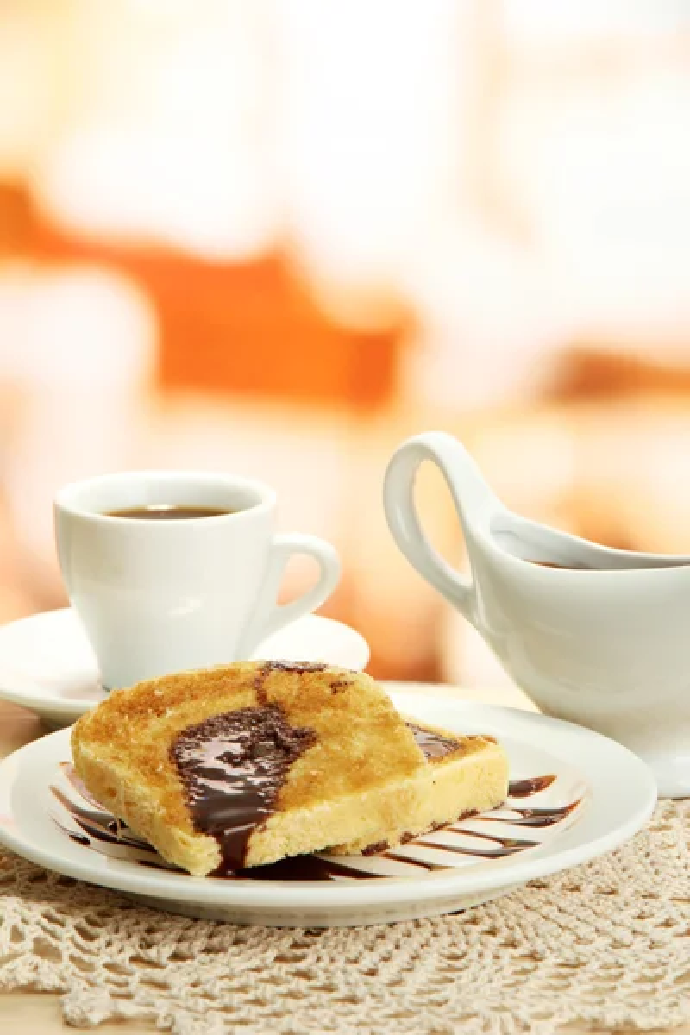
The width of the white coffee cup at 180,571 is 3.6 inches.
